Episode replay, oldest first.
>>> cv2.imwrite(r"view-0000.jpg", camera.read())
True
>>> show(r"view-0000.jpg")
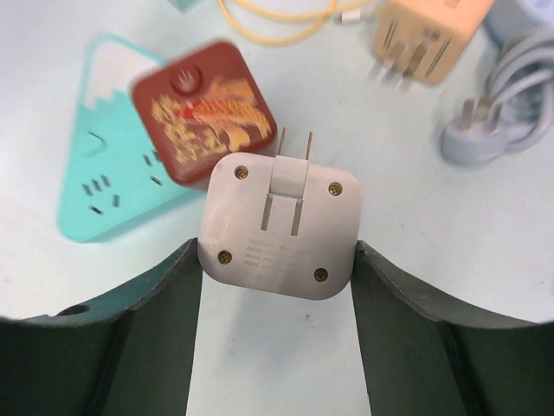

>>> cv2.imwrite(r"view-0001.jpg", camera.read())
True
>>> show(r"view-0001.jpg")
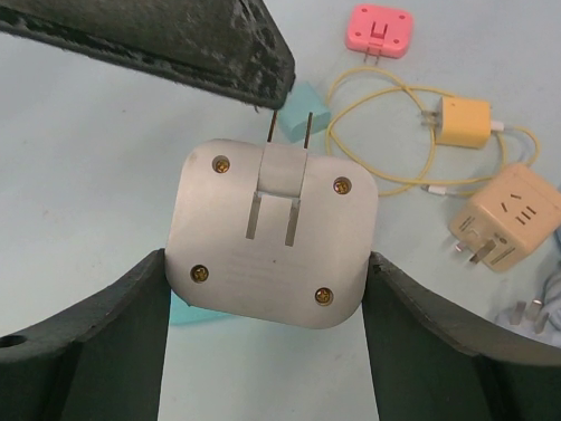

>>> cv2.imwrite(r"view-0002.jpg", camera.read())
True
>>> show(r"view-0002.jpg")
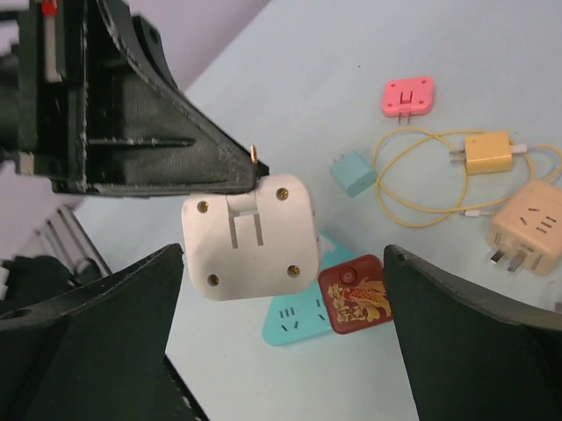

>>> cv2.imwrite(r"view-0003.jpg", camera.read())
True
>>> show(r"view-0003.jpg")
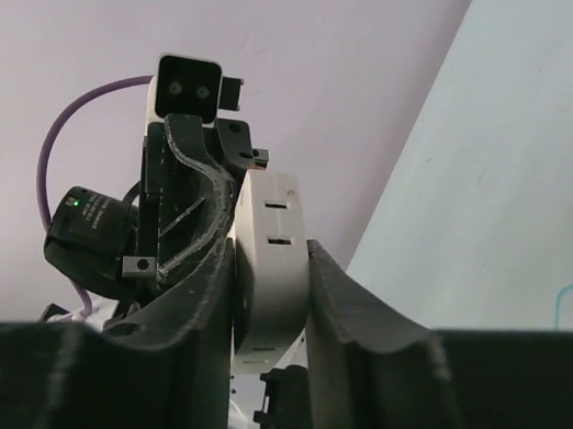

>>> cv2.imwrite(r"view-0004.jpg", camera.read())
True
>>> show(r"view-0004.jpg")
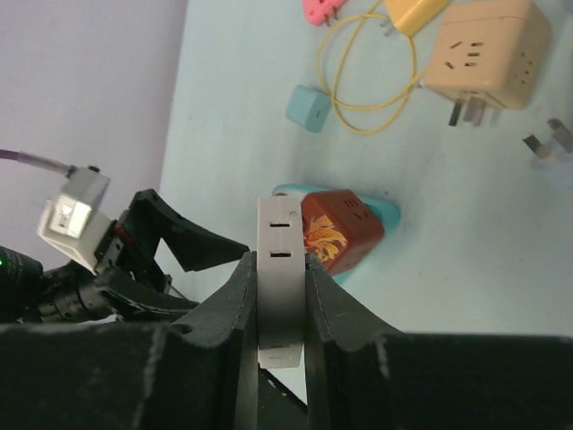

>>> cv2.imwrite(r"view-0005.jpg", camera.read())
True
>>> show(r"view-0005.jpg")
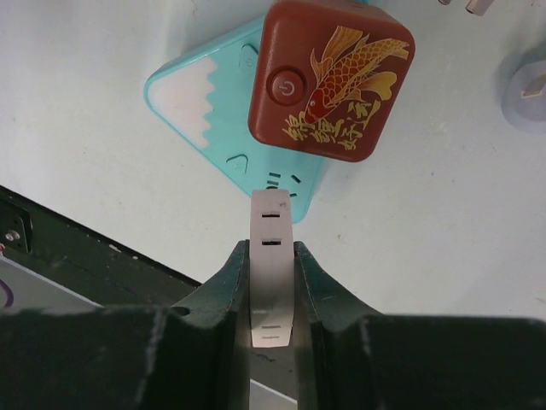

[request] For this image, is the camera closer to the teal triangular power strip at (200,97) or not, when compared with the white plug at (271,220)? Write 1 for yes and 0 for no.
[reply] 0
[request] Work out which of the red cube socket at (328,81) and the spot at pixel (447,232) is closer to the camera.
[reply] The red cube socket at (328,81).
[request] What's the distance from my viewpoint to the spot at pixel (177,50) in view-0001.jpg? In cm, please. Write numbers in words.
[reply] Nine centimetres.
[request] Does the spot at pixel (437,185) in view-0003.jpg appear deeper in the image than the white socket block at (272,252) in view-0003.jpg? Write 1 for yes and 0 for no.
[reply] 1
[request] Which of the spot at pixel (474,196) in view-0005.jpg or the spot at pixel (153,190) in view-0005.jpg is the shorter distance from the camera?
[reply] The spot at pixel (474,196) in view-0005.jpg.
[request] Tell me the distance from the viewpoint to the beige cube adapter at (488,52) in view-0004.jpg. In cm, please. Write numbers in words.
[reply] Twenty-three centimetres.
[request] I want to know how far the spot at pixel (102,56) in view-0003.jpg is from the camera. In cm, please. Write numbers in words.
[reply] Sixty-nine centimetres.
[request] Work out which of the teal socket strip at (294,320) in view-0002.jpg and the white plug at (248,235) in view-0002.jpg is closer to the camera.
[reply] The white plug.
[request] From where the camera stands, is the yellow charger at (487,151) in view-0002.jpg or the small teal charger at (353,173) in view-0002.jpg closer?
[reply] The yellow charger.
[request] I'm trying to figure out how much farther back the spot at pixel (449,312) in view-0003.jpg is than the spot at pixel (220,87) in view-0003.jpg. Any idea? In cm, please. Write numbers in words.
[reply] Twenty-three centimetres.
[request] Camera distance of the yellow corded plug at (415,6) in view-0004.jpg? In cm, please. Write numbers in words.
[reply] Thirty centimetres.
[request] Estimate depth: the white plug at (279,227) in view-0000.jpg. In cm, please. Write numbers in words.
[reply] Fourteen centimetres.
